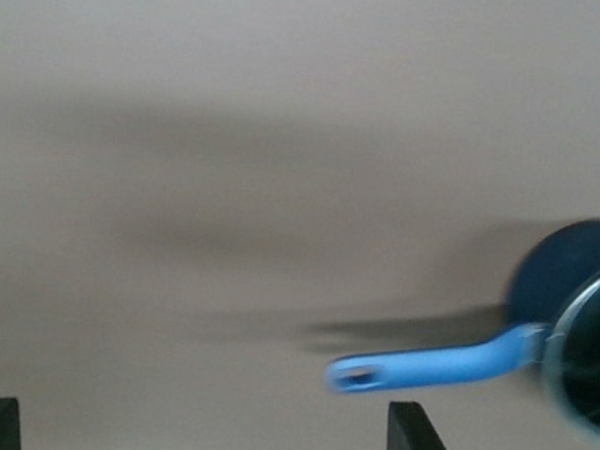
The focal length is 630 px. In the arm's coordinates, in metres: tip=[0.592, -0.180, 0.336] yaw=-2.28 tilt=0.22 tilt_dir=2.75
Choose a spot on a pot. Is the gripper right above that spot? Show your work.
Pot: at (579, 268)
Spot straight below the gripper: (200, 129)
Error right in the picture ≈ 0.291 m
Error up in the picture ≈ -0.109 m
Picture right, in the arm's axes = (cos(yaw), sin(yaw)) = (cos(-2.28), sin(-2.28)) = (-0.651, -0.759)
Picture up, in the arm's axes = (-sin(yaw), cos(yaw)) = (0.759, -0.651)
Move = error right * picture right + error up * picture up = 0.291 * (-0.651, -0.759) + (-0.109) * (0.759, -0.651) = (-0.272, -0.150) m
Goal = tip + move = (0.592, -0.180) + (-0.272, -0.150) = (0.320, -0.330) m
Length of the move = sqrt((-0.272)^2 + (-0.150)^2) = 0.311 m
Lined up (within 0.02 m)? 0.311 >= 0.02, so no
